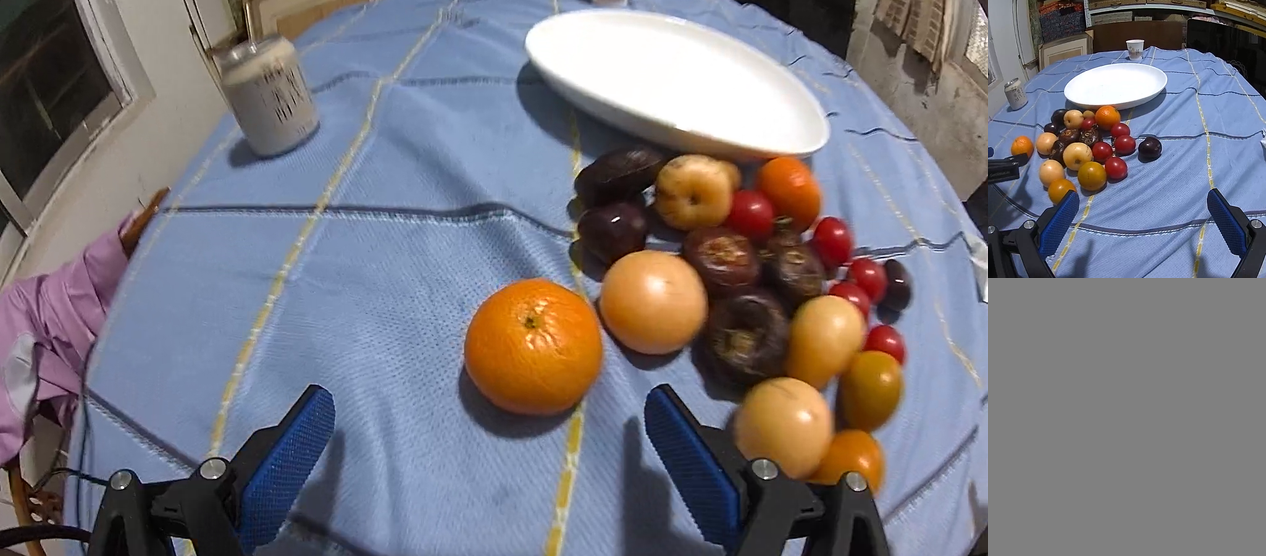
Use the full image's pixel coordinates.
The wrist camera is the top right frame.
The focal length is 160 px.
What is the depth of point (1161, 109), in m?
0.32
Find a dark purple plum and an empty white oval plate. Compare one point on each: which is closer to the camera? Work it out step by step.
Dark purple plum: at (1149, 147), depth ≈ 22.4 cm
Empty white oval plate: at (1081, 83), depth ≈ 39.5 cm
Compare the depths: 22.4 < 39.5
Closer: dark purple plum
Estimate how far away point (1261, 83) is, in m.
1.22
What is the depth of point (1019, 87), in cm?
34.2
